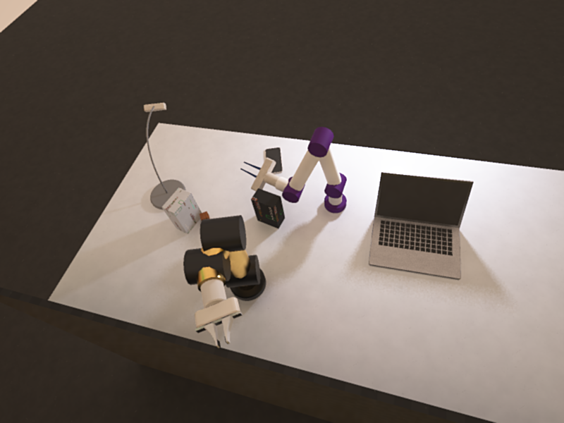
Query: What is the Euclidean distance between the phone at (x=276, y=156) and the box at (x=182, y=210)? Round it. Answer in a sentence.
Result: The Euclidean distance from the phone at (x=276, y=156) to the box at (x=182, y=210) measures 0.5 meters.
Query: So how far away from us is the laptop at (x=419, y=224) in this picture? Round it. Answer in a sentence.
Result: The laptop at (x=419, y=224) has a depth from the camera of 1.4 meters.
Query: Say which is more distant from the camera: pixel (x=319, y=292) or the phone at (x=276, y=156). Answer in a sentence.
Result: Of pixel (x=319, y=292) and the phone at (x=276, y=156), the one with the larger depth is the phone at (x=276, y=156).
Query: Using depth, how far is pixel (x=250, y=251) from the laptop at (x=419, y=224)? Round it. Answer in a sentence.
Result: Going straight from pixel (x=250, y=251) to the laptop at (x=419, y=224) covers 0.7 meters.
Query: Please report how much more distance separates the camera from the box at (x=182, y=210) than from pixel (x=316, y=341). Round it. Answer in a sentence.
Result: The camera's distance to the box at (x=182, y=210) is greater than its distance to pixel (x=316, y=341) by 0.2 meters.
